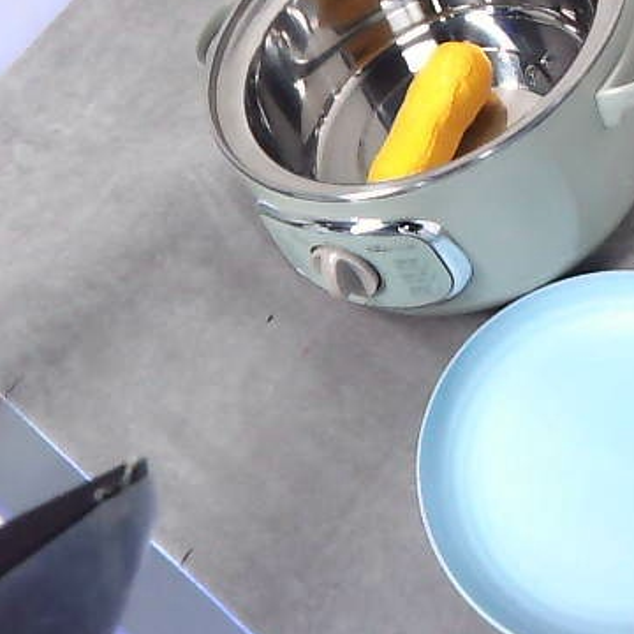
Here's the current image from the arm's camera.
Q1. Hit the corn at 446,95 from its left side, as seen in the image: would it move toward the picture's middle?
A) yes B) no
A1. B

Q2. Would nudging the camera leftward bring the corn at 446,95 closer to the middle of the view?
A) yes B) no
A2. B

